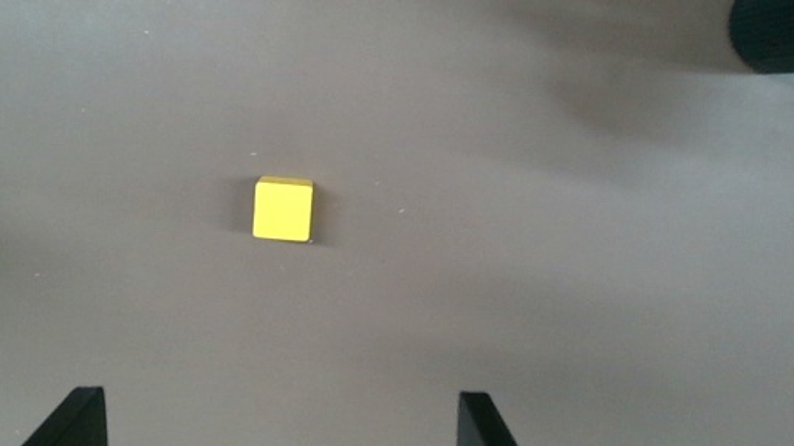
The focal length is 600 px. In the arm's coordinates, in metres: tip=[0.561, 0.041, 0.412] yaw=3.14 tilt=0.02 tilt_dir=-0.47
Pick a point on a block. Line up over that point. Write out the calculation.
Block: pixel (284, 200)
Going straight down, the gripper lands at: (319, 203)
Gap right in the image ≈ -0.030 m
Gap up in the image ≈ 0.010 m
Image right, in the arm's axes = (cos(yaw), sin(yaw)) = (cos(3.14), sin(3.14)) = (-1.000, 0.002)
Image up, in the arm's axes = (-sin(yaw), cos(yaw)) = (-0.002, -1.000)
Move = gap right × image right + gap up × image up = -0.030 × (-1.000, 0.002) + 0.010 × (-0.002, -1.000) = (0.030, -0.010) m
Goal = tip + move = (0.561, 0.041) + (0.030, -0.010) = (0.591, 0.031) m
Distance to move = √(0.030² + (-0.010)²) = 0.032 m
Lined up already (within 0.02 m)? 0.032 ≥ 0.02, so no
